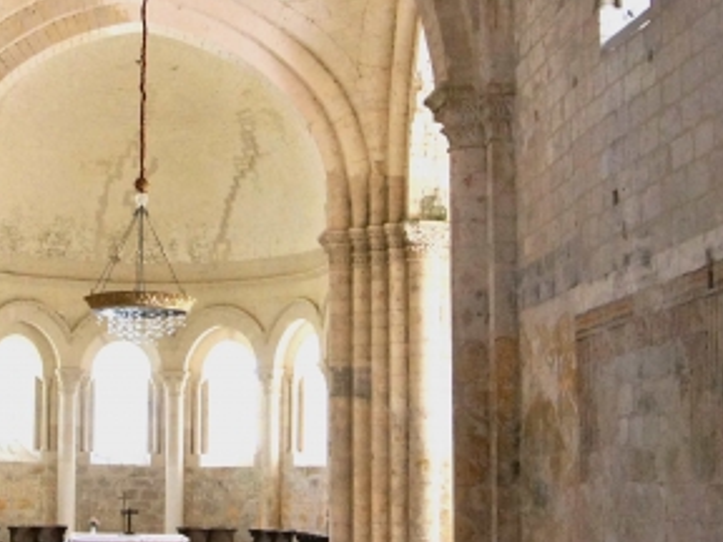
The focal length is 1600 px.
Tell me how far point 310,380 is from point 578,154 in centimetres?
1727

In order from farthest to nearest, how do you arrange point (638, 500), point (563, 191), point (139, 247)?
1. point (139, 247)
2. point (563, 191)
3. point (638, 500)

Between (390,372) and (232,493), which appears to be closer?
(390,372)

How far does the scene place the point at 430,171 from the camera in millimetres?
24091

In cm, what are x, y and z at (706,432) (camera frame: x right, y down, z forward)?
(222, 105, 1070)

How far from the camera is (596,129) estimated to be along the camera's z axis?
13117mm

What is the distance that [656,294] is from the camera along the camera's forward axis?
11.6 metres

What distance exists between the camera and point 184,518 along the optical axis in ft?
101

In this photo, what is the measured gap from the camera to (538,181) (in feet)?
49.1

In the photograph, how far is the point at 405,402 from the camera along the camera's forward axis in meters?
23.0

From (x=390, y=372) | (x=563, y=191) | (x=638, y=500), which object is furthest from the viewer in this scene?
(x=390, y=372)

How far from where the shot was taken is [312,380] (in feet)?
99.7

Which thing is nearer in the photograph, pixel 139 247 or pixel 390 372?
pixel 390 372

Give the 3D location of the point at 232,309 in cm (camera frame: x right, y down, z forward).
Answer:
(-248, 75, 3056)

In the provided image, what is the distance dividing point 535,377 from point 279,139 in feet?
51.1

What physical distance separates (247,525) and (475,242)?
15611 mm

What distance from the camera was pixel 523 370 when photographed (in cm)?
1535

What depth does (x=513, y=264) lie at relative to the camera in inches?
614

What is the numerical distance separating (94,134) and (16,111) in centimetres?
155

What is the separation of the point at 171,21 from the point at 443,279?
19.6 feet

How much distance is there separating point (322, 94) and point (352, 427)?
16.8 feet

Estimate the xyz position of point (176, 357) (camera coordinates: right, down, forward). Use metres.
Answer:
(-3.56, 1.68, 30.70)

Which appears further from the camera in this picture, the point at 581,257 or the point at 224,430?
the point at 224,430
